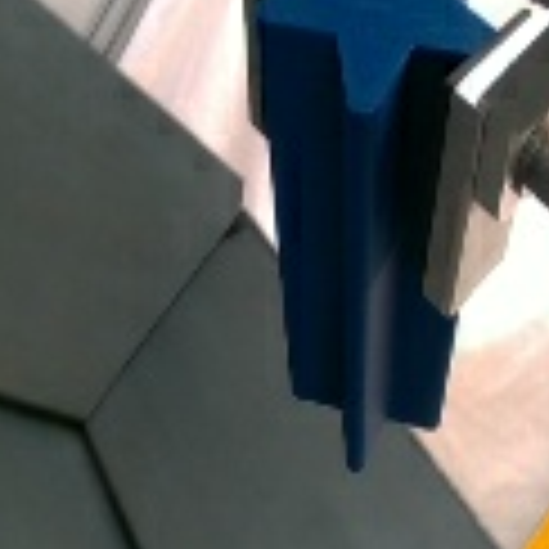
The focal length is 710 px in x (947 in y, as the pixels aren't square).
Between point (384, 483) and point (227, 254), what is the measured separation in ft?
0.731

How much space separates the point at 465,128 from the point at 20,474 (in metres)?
0.393

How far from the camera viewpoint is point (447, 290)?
0.378ft

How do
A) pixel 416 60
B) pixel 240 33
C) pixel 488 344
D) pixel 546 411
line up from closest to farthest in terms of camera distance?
1. pixel 416 60
2. pixel 546 411
3. pixel 488 344
4. pixel 240 33

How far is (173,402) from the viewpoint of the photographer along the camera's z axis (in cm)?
52.5

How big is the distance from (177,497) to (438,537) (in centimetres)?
17.7

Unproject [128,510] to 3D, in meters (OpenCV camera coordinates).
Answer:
(-0.096, 0.118, 0.470)

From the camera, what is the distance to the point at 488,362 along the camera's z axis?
57.6cm

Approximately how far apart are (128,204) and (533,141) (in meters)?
0.475

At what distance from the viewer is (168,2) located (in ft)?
3.176

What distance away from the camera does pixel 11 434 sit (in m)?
0.457

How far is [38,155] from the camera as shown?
492mm

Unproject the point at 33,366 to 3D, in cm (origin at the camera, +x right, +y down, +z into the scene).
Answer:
(-16.0, 4.7, 48.1)

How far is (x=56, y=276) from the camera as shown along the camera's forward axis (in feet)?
1.635

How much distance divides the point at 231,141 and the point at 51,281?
0.397 meters

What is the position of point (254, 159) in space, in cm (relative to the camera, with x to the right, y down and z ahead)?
(-2.2, -10.0, 83.4)

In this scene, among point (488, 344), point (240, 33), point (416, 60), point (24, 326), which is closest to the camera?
point (416, 60)

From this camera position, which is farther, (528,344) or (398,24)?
(528,344)

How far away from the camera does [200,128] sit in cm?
88.8

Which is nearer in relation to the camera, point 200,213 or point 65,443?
point 65,443

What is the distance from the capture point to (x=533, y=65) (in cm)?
9.7

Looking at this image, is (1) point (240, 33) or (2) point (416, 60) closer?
(2) point (416, 60)
